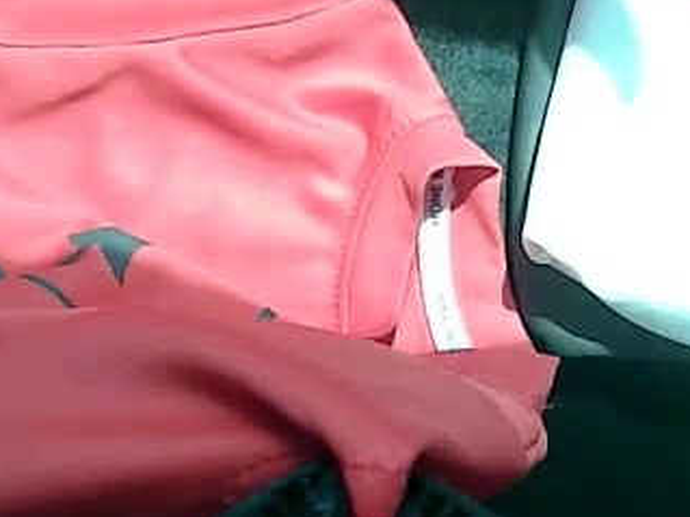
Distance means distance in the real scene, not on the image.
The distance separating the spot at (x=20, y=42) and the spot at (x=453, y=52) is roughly 13.3 centimeters.
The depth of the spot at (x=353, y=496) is 13.1 centimeters.
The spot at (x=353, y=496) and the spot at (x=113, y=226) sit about 17.8 centimeters from each other.
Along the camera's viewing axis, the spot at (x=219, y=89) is 30.6 centimeters out.
